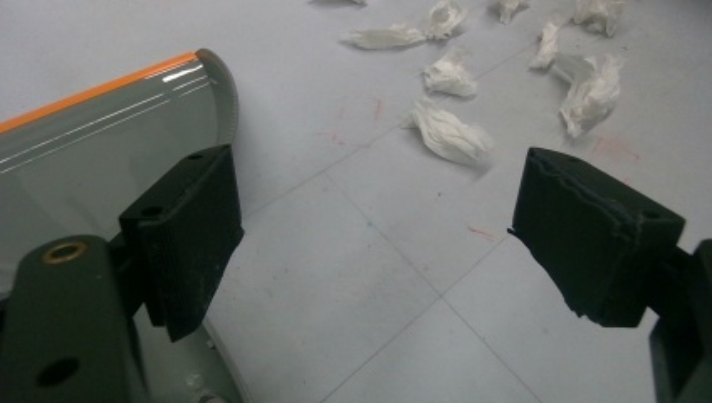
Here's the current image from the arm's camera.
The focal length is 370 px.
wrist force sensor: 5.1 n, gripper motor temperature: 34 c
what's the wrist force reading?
5.1 n
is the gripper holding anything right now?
no, the gripper is open with nothing between its fingers.
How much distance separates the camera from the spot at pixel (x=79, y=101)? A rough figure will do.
approx. 9 inches
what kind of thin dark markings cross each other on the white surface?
lines
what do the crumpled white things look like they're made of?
they look like they're made of tissue or thin paper.
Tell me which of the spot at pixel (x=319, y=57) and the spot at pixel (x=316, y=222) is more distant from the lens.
the spot at pixel (x=319, y=57)
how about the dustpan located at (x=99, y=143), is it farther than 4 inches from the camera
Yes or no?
yes
